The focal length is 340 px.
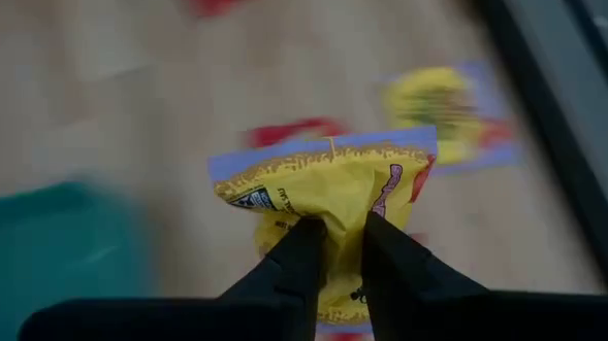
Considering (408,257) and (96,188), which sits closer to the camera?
(408,257)

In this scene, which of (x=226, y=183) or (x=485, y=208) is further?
(x=485, y=208)

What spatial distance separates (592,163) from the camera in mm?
222

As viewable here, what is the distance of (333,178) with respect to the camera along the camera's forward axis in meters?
0.095

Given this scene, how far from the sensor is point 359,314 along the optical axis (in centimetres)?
11.2

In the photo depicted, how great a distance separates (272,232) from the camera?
10.7cm

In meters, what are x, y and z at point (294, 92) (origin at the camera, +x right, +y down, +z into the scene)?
(-0.007, -0.056, 0.242)

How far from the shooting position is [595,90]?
240 millimetres

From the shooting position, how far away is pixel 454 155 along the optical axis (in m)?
0.231

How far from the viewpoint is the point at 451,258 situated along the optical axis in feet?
0.746

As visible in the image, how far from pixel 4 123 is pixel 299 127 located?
209mm

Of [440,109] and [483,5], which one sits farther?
[483,5]

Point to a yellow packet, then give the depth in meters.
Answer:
(327, 183), 0.095 meters

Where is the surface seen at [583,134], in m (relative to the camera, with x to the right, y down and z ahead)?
(0.187, -0.024, 0.226)

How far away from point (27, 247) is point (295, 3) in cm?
25.3

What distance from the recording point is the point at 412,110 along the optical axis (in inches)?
9.23

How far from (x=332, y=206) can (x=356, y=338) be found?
15.0 cm

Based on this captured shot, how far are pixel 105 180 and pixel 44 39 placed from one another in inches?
4.67
